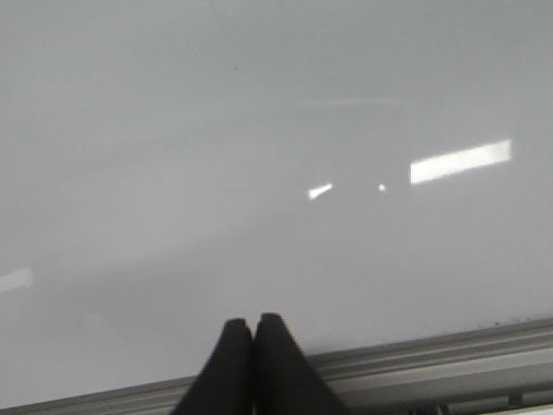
> How far must I translate sideways so my jaws align with the bottom rail located at (448, 354)? I need it in meters.
0.057 meters right
> Along the approach direction, how far must the gripper still advance to reach the bottom rail located at (448, 354)? I need it in meters.
0.035 meters
